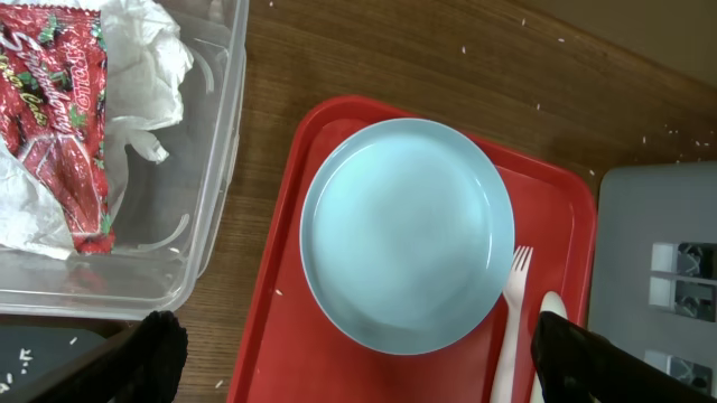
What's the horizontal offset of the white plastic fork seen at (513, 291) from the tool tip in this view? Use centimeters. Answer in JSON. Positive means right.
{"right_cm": 14.0}
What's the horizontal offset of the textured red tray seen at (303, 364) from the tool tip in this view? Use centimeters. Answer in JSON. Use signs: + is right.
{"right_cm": -4.2}
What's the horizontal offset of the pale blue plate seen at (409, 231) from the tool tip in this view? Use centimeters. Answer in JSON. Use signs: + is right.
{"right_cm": 4.2}
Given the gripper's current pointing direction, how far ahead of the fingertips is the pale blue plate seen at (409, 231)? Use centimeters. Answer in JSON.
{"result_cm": 19.2}
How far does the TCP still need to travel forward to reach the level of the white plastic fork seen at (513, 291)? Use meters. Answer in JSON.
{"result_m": 0.188}
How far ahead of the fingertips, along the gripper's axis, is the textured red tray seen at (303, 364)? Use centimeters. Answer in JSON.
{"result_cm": 12.3}
